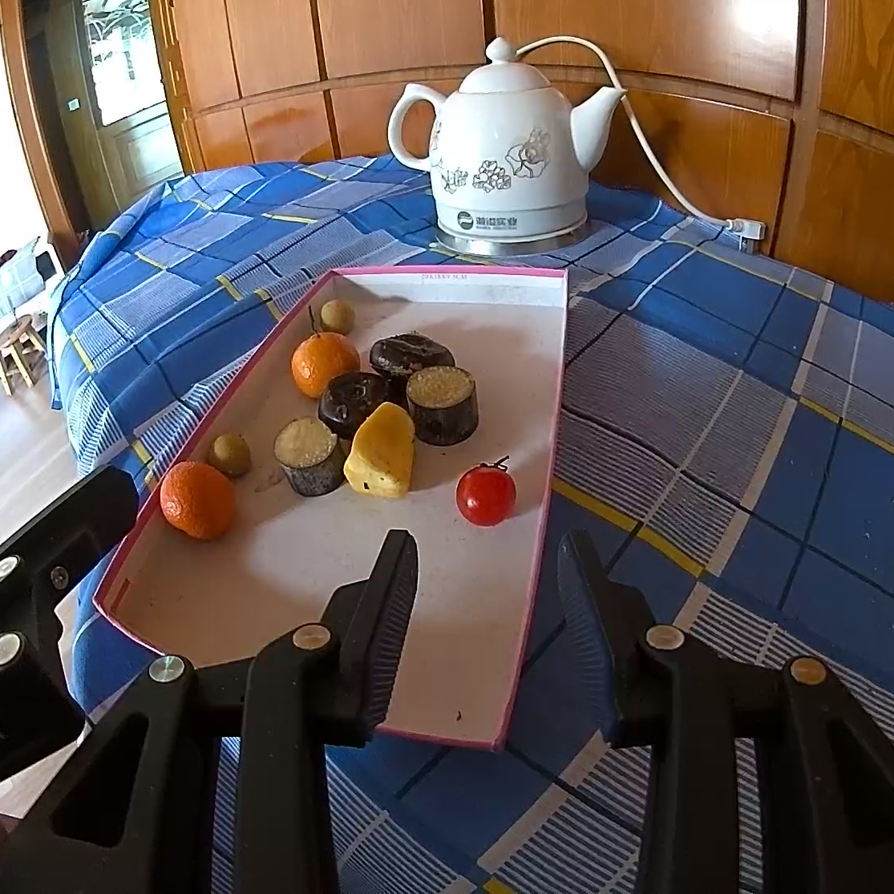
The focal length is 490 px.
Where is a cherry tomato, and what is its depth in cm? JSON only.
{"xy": [486, 494], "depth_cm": 20.3}
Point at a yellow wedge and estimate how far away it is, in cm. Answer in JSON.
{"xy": [382, 462], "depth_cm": 21.2}
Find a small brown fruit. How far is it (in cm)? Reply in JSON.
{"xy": [229, 454], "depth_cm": 23.5}
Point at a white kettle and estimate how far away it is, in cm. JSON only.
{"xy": [498, 157], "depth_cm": 36.9}
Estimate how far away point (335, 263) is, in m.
0.428
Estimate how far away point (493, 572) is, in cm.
20.0
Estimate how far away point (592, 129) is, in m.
0.370
